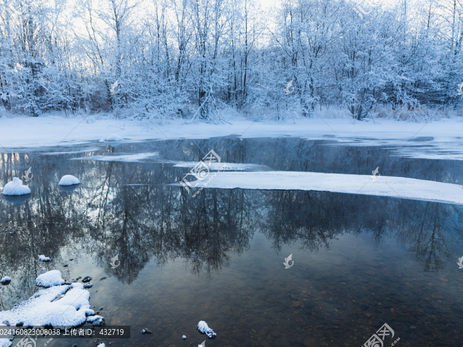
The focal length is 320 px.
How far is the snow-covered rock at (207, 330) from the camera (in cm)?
346.1
